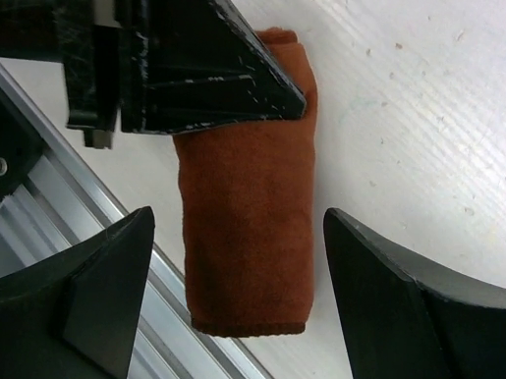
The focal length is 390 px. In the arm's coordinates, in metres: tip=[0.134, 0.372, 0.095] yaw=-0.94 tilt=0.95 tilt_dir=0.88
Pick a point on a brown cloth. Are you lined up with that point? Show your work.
Brown cloth: pixel (246, 174)
Going straight down, the gripper lands at: (258, 212)
Gap right in the image ~ -0.006 m
Gap up in the image ~ 0.018 m
Image right, in the arm's axes = (cos(yaw), sin(yaw)) = (cos(-0.94), sin(-0.94)) = (0.590, -0.808)
Image up, in the arm's axes = (-sin(yaw), cos(yaw)) = (0.808, 0.590)
Move = gap right * image right + gap up * image up = -0.006 * (0.590, -0.808) + 0.018 * (0.808, 0.590) = (0.011, 0.015) m
Target = tip + move = (0.134, 0.372) + (0.011, 0.015) = (0.145, 0.387) m
Length of the move = sqrt(0.011**2 + 0.015**2) = 0.019 m
Lined up (within 0.02 m)? 0.019 < 0.02, so yes
